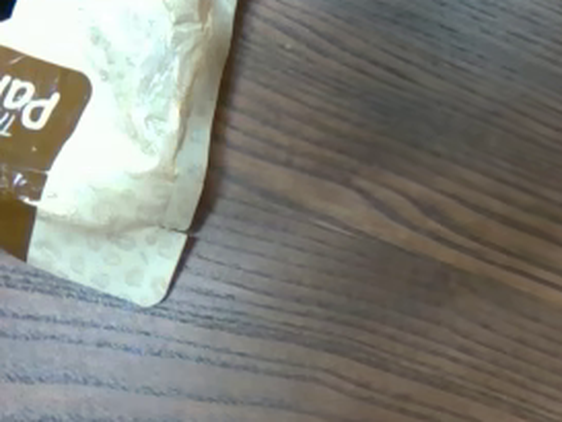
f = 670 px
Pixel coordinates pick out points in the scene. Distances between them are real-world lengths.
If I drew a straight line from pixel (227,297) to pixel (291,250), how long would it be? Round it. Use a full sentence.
A straight line from pixel (227,297) to pixel (291,250) would be 1 in long.
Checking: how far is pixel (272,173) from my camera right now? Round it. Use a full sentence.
Seen from the camera, pixel (272,173) lies at a depth of 9 in.
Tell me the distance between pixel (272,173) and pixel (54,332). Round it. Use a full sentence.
A straight line from pixel (272,173) to pixel (54,332) would be 3 in long.
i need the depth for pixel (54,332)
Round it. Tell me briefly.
The picture puts pixel (54,332) at a depth of 9 in.
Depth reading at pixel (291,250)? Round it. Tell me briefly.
The camera is separated from pixel (291,250) by 9 in.
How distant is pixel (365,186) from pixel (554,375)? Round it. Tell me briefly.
The 3D distance between pixel (554,375) and pixel (365,186) comes to 4 in.
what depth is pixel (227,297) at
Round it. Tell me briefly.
Pixel (227,297) appears at a camera distance of 9 in.
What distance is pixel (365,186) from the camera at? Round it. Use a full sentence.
From where the picture was taken, pixel (365,186) is about 9 in away.
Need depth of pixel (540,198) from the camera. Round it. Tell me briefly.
Pixel (540,198) is at a depth of 9 in.
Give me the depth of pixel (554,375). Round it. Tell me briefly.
The camera sees pixel (554,375) at a depth of 9 in.
